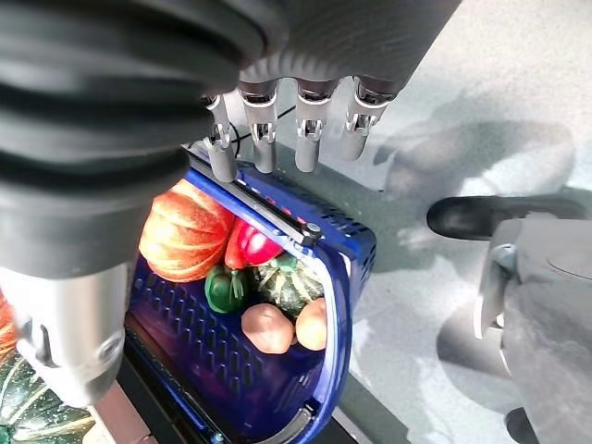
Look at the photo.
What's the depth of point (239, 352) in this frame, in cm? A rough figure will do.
Point (239, 352) sits about 47 cm away.
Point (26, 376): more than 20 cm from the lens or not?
Yes
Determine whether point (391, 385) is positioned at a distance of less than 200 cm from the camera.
Yes
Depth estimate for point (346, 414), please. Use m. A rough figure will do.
Estimated at 0.70 m.
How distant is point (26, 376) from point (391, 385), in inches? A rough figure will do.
That's roughly 25 in.
